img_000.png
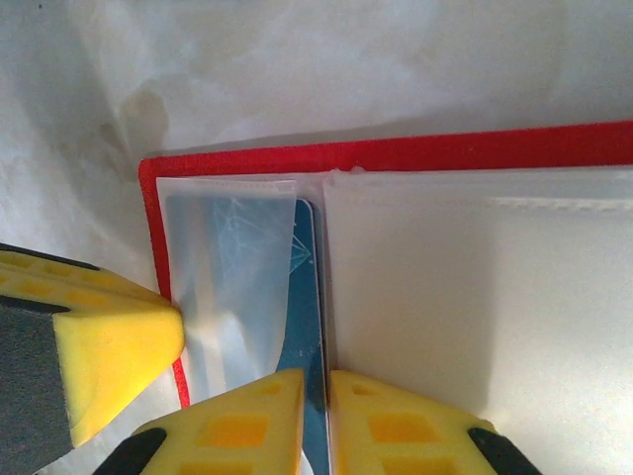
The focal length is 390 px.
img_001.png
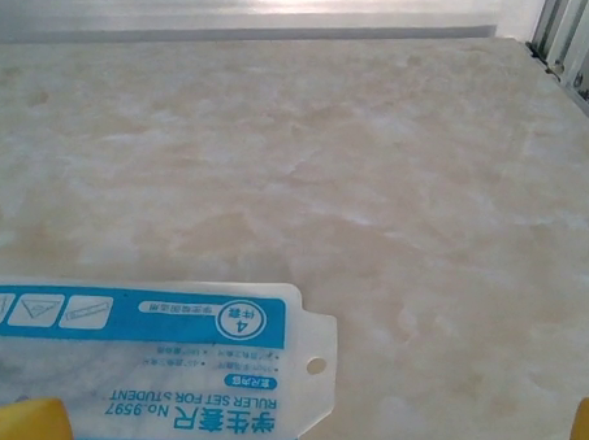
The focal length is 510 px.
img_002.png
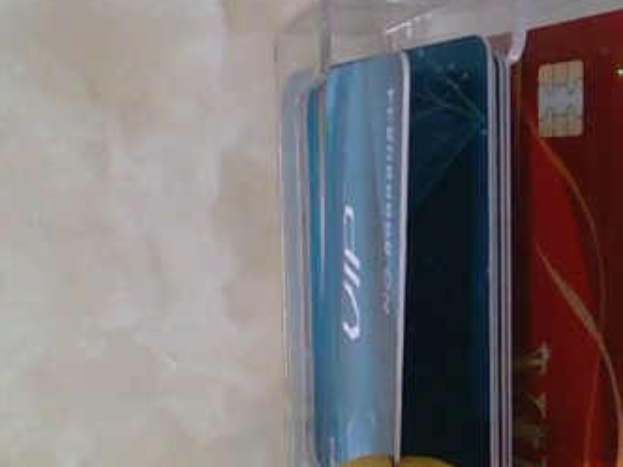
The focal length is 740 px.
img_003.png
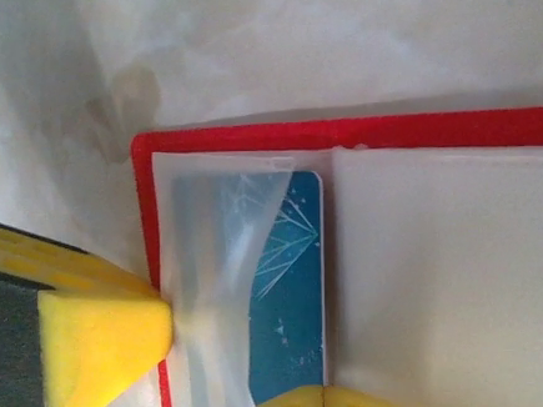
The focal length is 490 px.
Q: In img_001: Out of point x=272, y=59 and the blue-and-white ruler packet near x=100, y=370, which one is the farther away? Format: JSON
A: {"estimate": "point x=272, y=59"}
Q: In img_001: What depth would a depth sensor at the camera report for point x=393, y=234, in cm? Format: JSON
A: {"estimate_cm": 25.7}
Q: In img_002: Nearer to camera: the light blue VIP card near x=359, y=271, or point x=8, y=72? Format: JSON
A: {"estimate": "light blue VIP card near x=359, y=271"}
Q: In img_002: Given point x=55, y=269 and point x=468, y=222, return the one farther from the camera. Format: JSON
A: {"estimate": "point x=55, y=269"}
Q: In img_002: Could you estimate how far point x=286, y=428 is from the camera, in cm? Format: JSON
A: {"estimate_cm": 15.6}
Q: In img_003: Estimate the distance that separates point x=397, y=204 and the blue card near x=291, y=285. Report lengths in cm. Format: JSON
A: {"estimate_cm": 3.1}
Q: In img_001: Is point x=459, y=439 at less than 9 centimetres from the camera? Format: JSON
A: {"estimate": false}
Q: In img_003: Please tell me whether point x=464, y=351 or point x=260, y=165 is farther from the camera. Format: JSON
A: {"estimate": "point x=260, y=165"}
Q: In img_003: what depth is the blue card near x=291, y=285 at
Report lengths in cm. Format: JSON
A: {"estimate_cm": 10.6}
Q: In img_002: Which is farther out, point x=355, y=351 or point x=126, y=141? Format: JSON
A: {"estimate": "point x=126, y=141"}
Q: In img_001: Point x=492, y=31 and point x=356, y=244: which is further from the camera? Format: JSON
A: {"estimate": "point x=492, y=31"}
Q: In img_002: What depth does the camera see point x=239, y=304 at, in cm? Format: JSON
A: {"estimate_cm": 15.2}
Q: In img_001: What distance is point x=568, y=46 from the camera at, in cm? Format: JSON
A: {"estimate_cm": 44.6}
